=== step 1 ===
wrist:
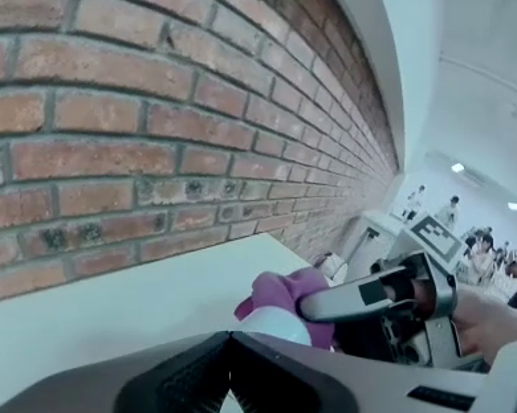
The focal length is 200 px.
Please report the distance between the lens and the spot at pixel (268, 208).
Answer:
613 mm.
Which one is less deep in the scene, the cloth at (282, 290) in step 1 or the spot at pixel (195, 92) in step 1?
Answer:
The cloth at (282, 290) in step 1.
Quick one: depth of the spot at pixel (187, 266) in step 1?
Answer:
387 mm.
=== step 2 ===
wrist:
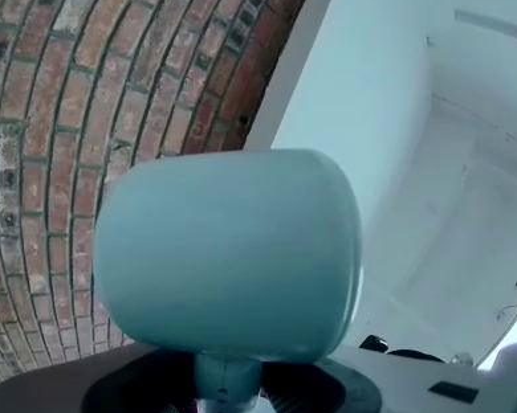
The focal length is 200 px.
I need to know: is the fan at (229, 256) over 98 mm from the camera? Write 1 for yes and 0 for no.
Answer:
0
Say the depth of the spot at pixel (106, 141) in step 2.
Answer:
348 mm.
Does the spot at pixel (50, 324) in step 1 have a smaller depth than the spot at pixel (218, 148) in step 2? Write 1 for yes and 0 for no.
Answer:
1
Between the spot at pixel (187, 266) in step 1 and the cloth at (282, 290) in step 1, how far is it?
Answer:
277 mm.
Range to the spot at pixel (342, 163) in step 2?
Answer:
755 mm.
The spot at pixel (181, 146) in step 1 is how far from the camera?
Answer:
312 mm.
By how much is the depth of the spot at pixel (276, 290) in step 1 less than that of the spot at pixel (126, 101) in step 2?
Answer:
173 mm.
